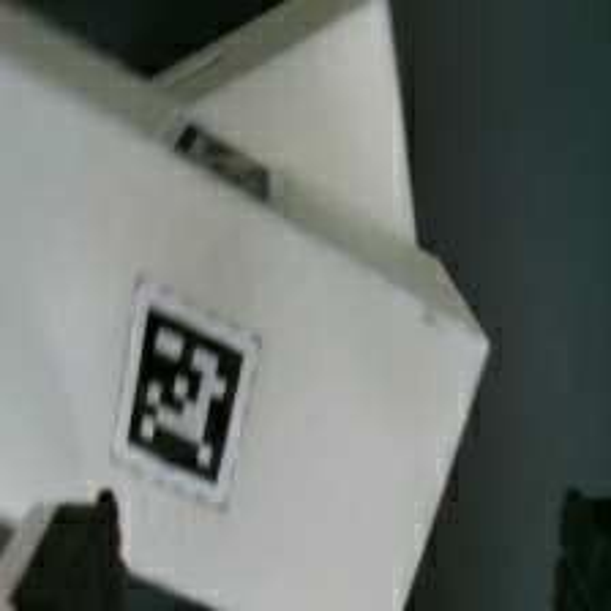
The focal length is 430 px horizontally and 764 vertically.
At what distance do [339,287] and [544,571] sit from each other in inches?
12.75

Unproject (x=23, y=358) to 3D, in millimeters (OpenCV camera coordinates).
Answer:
(-55, 6, 83)

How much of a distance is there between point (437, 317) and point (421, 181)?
17.7cm

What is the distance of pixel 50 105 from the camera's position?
0.074m

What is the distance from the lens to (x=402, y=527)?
10.3 centimetres

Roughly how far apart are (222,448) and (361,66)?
0.208 ft

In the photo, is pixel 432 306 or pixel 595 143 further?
pixel 595 143

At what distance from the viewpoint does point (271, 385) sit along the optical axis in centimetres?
9.1

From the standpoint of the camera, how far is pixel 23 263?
7.9cm

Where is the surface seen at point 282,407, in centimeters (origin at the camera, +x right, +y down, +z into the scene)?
(-0.6, 1.3, 9.2)

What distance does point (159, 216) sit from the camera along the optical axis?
8.0 centimetres

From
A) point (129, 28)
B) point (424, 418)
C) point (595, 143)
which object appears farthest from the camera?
point (595, 143)

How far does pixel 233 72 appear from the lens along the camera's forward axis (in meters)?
0.115

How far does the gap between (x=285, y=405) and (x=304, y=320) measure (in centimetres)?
1.2

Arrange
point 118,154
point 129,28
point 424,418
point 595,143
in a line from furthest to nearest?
point 595,143 > point 129,28 > point 424,418 > point 118,154

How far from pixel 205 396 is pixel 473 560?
29.2cm

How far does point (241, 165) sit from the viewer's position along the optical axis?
0.321 ft

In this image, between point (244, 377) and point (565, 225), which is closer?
point (244, 377)

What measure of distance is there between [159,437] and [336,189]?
57mm

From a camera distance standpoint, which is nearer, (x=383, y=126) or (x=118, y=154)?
(x=118, y=154)

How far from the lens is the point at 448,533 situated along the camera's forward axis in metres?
0.317

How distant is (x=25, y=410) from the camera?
0.085 meters

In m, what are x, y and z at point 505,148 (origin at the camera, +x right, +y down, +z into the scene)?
(0.117, -0.051, 0.258)
